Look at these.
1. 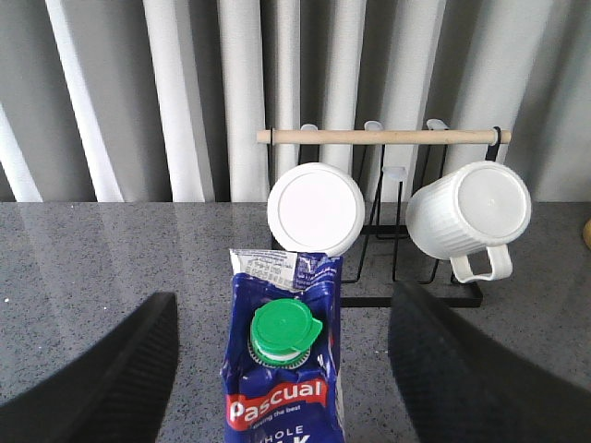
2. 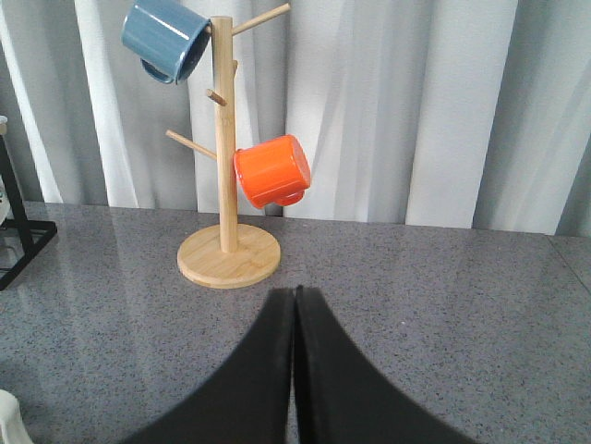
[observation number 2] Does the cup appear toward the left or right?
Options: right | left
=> left
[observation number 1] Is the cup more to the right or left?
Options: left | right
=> right
